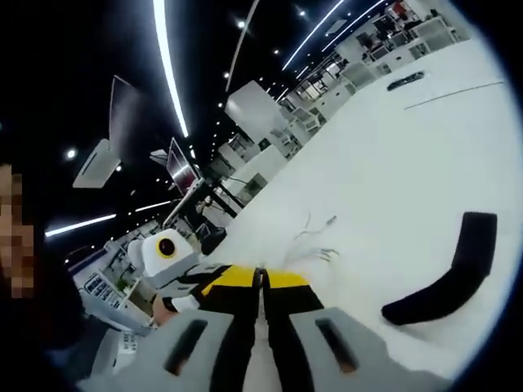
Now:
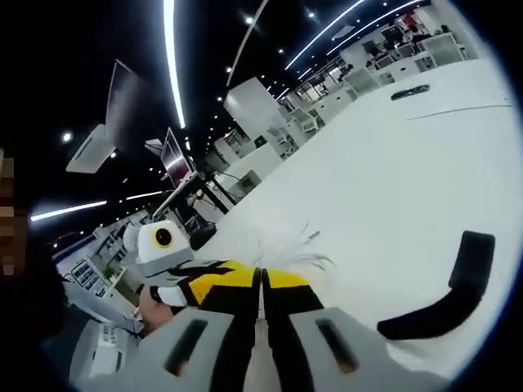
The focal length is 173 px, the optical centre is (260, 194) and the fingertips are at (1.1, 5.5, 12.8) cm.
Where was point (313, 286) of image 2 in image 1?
[315, 285]
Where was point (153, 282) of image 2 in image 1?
[166, 293]
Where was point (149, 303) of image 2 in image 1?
[161, 311]
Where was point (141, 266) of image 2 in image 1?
[149, 278]
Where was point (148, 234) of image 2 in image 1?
[151, 246]
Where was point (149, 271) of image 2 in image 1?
[157, 282]
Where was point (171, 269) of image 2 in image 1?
[179, 278]
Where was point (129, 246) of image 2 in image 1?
[133, 259]
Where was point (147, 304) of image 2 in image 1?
[159, 312]
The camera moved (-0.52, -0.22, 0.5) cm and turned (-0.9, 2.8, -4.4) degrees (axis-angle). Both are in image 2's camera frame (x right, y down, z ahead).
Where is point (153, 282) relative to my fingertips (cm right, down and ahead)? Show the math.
Match in image 1: (166, 293)
Lens distortion: too large to triangulate
Depth by eye ~ 14.3 cm
Right of the camera ~ -11.7 cm
Down from the camera ~ 9.7 cm
From the fingertips = (right, down, depth) - fingertips = (-11.7, 9.7, 14.3) - (1.1, 5.5, 12.8) = (-12.8, 4.2, 1.5) cm
Between the fingers? no
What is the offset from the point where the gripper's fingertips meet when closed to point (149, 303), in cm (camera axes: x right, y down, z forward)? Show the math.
Match in image 1: (161, 311)
Lens distortion: too large to triangulate
Depth by eye ~ 16.7 cm
Right of the camera ~ -15.6 cm
Down from the camera ~ 15.3 cm
From the fingertips = (right, down, depth) - fingertips = (-15.6, 15.3, 16.7) - (1.1, 5.5, 12.8) = (-16.7, 9.8, 3.9) cm
Between the fingers? no
